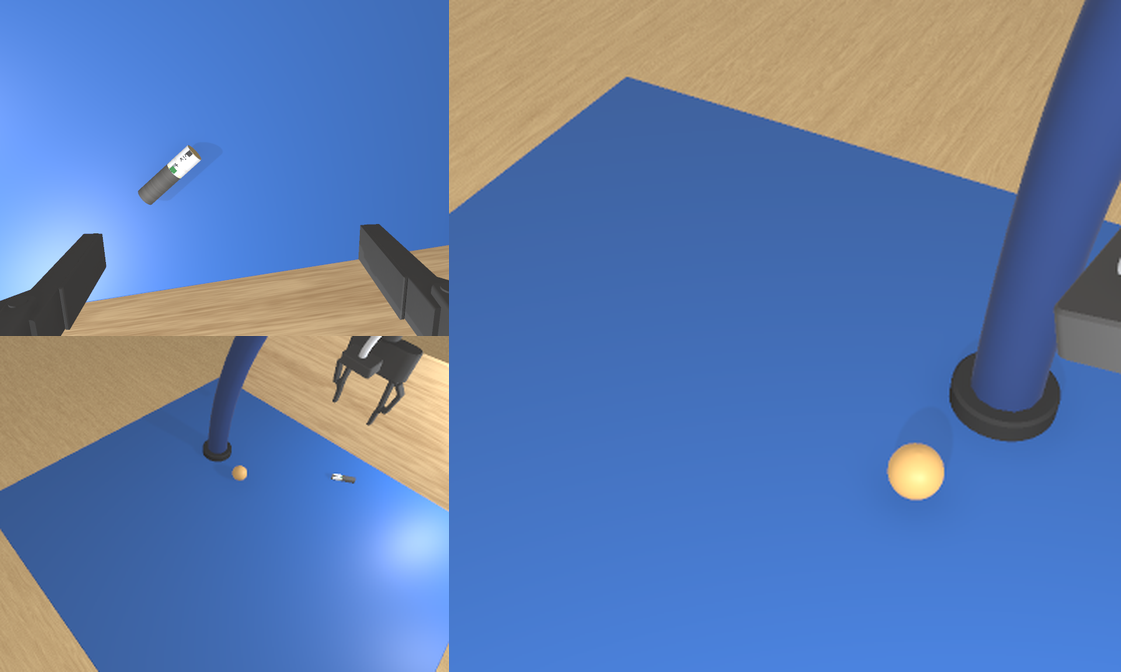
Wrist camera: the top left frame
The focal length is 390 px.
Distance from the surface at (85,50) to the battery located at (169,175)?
around 0.131 m

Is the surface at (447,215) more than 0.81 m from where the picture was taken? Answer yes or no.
no

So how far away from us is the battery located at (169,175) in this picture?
around 0.357 m

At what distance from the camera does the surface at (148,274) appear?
around 0.405 m

